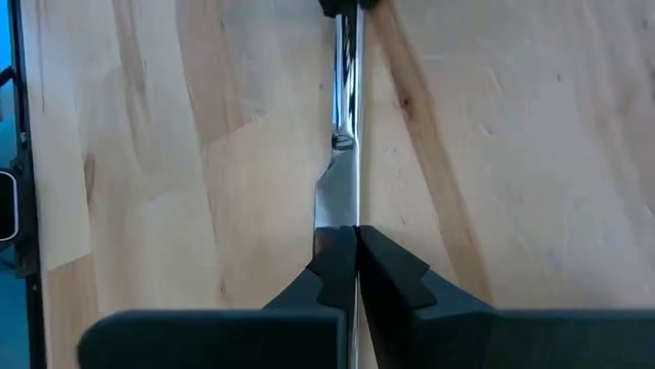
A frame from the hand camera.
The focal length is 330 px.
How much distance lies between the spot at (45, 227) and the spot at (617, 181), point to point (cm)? 27.1 cm
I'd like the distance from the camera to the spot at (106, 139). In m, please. 0.180 m
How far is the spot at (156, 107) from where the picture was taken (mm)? 165 mm
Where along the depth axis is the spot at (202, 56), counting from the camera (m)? 0.154 m
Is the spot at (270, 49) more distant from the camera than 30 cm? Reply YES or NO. NO
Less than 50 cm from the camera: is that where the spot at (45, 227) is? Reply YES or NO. YES
